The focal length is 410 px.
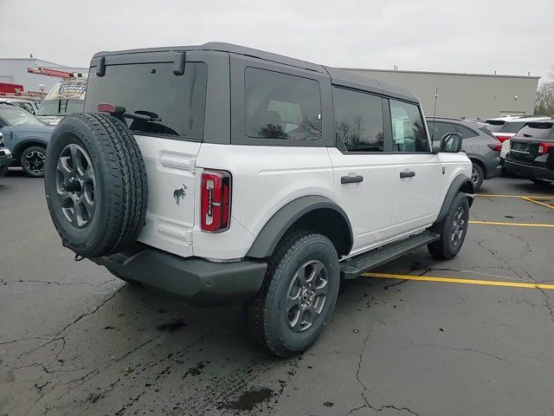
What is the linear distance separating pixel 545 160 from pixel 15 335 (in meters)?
10.4

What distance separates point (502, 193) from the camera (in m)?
10.2

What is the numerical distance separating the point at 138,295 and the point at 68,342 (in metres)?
0.86

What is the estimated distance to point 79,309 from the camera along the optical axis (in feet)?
11.6

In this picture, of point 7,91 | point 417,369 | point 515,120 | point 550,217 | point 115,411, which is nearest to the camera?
point 115,411

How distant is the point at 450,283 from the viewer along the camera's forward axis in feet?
14.5

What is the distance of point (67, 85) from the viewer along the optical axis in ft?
39.4

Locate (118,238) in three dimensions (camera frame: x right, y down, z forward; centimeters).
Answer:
(-94, 18, 242)

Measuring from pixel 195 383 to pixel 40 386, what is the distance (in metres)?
0.95

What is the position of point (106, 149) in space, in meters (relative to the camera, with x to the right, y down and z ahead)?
(-0.97, -0.33, 2.32)

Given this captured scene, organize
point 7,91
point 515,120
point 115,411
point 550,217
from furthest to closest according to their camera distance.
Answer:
point 7,91 → point 515,120 → point 550,217 → point 115,411

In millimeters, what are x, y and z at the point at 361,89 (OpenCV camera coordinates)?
(721, -1009, 3498)

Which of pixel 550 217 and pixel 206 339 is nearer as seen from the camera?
pixel 206 339

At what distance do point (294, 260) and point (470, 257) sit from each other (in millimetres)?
3516

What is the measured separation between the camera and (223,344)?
10.1 feet

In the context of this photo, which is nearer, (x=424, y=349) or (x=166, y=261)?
(x=166, y=261)

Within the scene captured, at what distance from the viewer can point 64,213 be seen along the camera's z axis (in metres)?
2.71

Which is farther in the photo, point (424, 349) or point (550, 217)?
point (550, 217)

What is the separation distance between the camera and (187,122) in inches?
96.7

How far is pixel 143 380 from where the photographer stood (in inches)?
103

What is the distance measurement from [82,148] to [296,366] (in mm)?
1991

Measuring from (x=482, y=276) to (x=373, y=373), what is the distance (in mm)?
2515

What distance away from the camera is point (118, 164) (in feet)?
7.64
